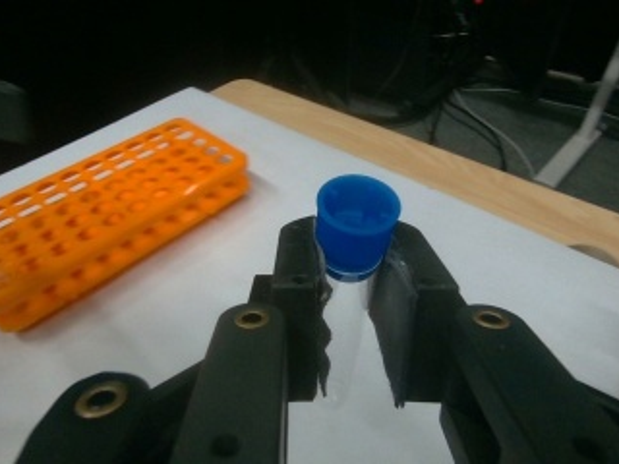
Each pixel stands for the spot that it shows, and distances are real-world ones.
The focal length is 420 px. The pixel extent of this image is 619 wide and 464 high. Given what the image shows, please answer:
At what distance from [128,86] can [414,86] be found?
40.05 inches

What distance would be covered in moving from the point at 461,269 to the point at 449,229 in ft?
0.158

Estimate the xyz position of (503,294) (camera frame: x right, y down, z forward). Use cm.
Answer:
(14.9, 4.8, 32.3)

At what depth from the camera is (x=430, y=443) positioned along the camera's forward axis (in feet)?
0.818

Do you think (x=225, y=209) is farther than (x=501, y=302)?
Yes

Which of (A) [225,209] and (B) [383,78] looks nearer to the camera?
(A) [225,209]

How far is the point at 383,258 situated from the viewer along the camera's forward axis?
80 mm

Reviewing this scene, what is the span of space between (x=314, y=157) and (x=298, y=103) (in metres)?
0.174

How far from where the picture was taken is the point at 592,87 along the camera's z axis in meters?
1.811

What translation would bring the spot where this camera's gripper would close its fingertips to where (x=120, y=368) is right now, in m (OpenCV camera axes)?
(-0.141, 0.090, 0.183)

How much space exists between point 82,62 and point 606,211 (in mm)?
1077

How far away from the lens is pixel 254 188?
0.437m

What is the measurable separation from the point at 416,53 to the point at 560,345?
1.422 metres

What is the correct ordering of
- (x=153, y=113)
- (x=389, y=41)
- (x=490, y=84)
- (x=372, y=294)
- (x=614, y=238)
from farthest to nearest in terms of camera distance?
(x=490, y=84) > (x=389, y=41) > (x=153, y=113) > (x=614, y=238) > (x=372, y=294)

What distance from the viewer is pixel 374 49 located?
1499mm

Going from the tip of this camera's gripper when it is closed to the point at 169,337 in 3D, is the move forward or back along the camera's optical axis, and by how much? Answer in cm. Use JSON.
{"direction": "forward", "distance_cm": 19.9}

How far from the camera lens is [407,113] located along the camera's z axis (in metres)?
1.723

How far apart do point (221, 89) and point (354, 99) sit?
1.095 meters

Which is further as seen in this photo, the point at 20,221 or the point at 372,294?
the point at 20,221

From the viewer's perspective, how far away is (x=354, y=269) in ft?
0.251

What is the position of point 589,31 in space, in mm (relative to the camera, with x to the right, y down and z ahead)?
(1138, -816, 1710)

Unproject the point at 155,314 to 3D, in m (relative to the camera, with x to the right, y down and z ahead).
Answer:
(-0.121, 0.064, 0.328)

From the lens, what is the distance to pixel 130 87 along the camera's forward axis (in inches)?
44.33

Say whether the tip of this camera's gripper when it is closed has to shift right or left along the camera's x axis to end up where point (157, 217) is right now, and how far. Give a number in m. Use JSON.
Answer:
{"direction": "left", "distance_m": 0.135}

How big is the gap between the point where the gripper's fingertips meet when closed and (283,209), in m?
0.300

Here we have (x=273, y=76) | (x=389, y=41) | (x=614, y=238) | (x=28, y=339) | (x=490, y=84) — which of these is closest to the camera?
(x=28, y=339)

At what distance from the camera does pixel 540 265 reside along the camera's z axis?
1.123ft
